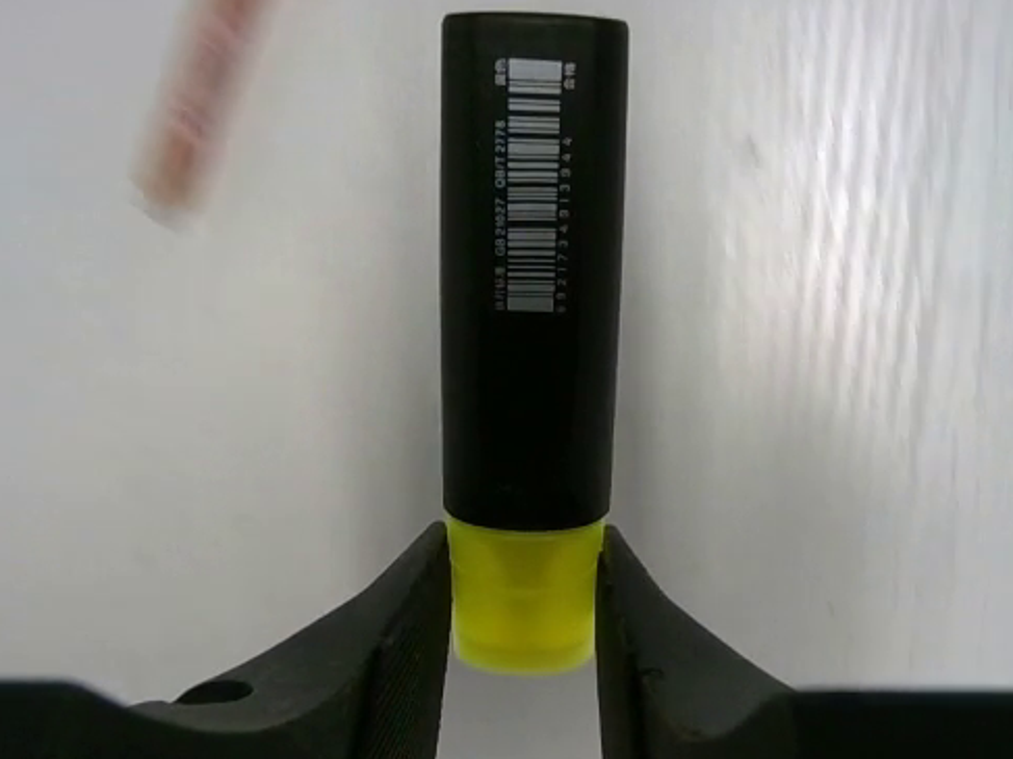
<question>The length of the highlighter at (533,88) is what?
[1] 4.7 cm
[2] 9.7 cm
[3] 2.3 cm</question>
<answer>2</answer>
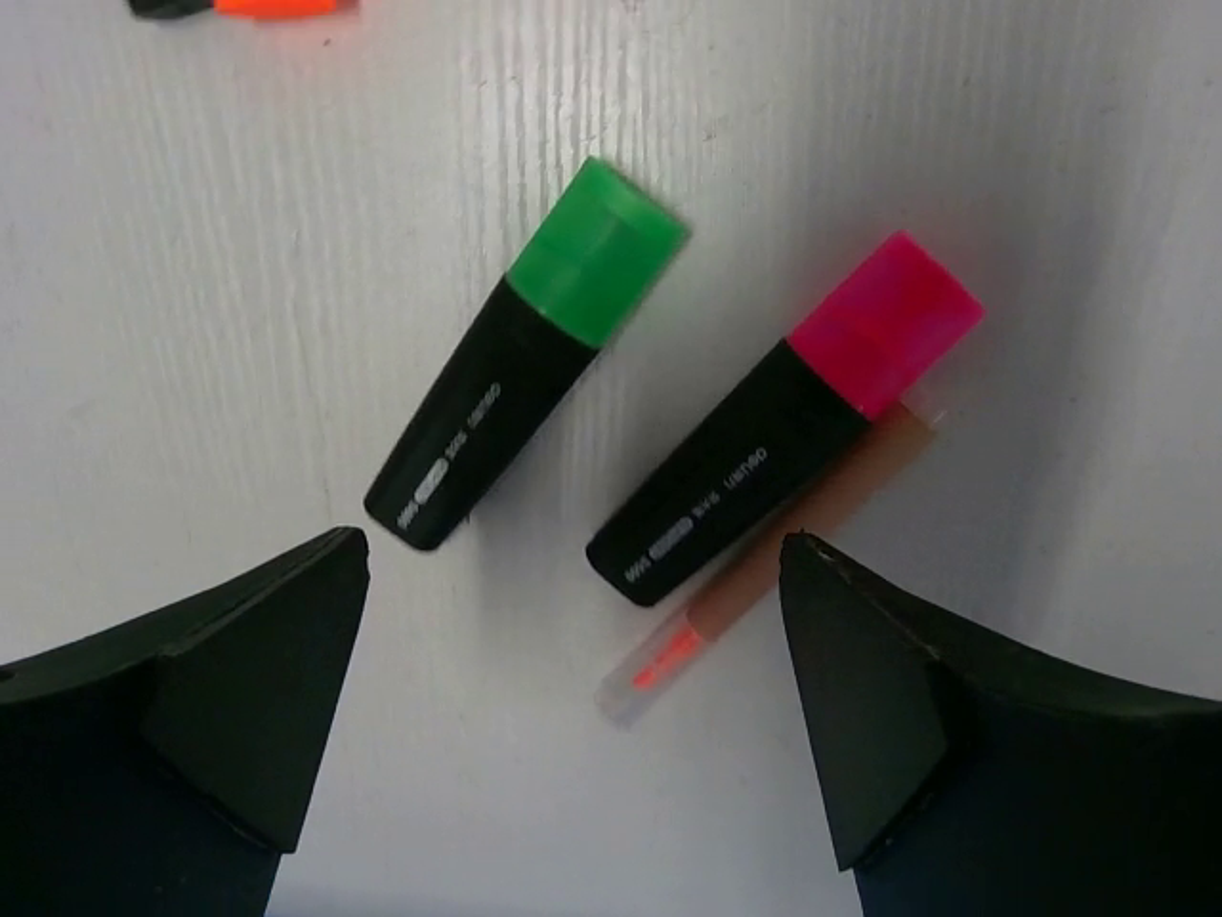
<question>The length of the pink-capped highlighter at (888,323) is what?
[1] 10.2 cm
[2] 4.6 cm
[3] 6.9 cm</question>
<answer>1</answer>
